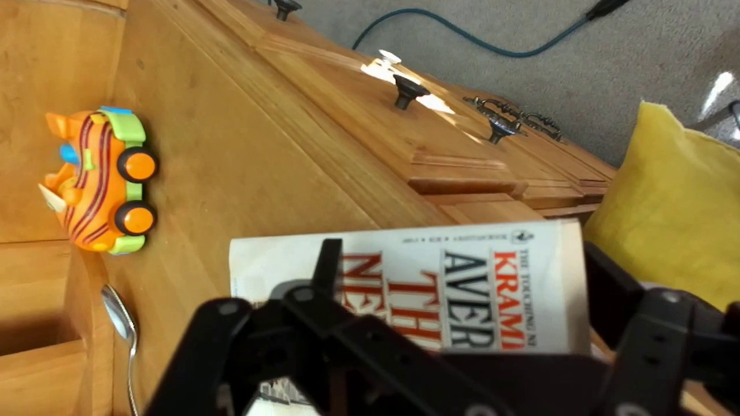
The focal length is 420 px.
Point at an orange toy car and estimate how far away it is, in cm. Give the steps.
Pixel: (93, 194)
Endpoints: (96, 251), (99, 110)
Size in the image = √((99 - 96)² + (251 - 110)²) = 141 px
Real size ≈ 11.2 cm
Distance = focal length · real size / size in the image = 420 · 11.2 / 141 = 33.4 cm
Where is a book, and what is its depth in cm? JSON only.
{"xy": [474, 288], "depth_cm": 12.9}
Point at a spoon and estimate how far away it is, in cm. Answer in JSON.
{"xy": [122, 319], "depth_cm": 39.1}
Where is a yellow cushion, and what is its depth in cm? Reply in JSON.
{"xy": [663, 223], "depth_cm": 32.3}
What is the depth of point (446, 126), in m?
0.327
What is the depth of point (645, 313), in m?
0.103
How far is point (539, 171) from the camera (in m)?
0.411
